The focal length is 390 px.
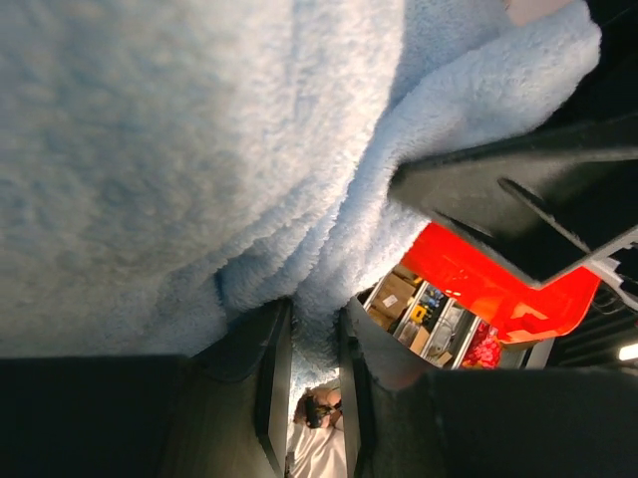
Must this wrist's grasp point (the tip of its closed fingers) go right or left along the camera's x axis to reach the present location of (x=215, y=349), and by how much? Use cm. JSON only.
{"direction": "left", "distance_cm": 2.0}

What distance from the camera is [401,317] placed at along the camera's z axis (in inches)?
81.53

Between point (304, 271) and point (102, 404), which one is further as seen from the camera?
point (304, 271)

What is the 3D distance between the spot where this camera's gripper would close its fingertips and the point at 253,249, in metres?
0.043

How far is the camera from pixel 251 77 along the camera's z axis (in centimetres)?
7.8

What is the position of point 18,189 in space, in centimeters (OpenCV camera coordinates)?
(-5.3, -0.9, 6.7)

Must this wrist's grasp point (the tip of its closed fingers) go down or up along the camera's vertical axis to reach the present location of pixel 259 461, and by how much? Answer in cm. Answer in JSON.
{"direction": "down", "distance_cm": 2.4}

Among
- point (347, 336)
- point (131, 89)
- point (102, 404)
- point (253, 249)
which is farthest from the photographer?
point (253, 249)

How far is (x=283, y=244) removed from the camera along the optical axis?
4.53 inches

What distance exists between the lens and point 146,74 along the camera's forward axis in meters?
0.066

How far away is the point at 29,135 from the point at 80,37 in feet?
0.062

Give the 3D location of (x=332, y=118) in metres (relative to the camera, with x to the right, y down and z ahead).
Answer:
(0.003, -0.032, 0.101)

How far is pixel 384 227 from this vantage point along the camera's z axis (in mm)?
132

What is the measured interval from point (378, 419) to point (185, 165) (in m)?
0.060

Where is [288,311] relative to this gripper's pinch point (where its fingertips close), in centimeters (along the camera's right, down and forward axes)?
(-0.8, 0.1, -3.3)

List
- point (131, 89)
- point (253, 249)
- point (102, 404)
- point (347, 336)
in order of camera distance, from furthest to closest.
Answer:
point (253, 249) → point (347, 336) → point (131, 89) → point (102, 404)

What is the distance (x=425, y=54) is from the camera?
11.0 cm

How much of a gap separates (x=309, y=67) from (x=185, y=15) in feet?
0.102

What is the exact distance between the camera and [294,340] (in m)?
0.137

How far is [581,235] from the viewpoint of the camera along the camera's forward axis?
4.79 inches

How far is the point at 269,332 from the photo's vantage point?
9.2 centimetres

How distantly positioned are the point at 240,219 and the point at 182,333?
0.040 metres

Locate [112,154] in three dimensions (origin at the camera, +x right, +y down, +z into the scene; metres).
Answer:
(-0.039, -0.017, 0.073)

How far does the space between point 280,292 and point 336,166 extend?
0.043 m

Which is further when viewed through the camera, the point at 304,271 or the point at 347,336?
the point at 304,271

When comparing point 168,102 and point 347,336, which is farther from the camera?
point 347,336
